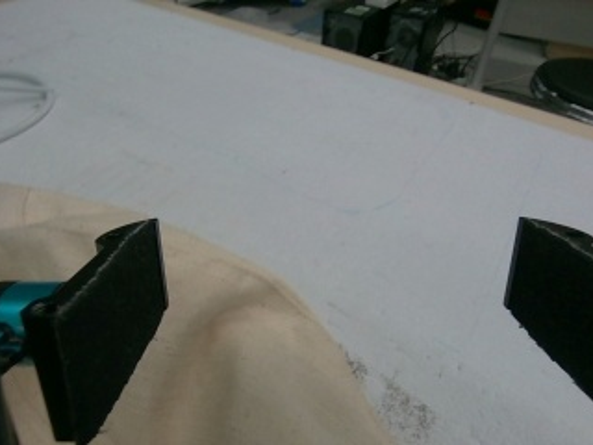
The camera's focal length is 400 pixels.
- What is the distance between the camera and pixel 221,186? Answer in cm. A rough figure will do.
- Estimated at 27 cm.
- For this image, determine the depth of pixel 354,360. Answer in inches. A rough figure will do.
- Approximately 7 in.
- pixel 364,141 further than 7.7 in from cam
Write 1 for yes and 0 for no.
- 1
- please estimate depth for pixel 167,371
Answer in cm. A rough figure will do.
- The camera is 17 cm from pixel 167,371.
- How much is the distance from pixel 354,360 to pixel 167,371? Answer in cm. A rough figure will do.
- Approximately 8 cm.
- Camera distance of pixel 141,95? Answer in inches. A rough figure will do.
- Somewhere near 14 in.
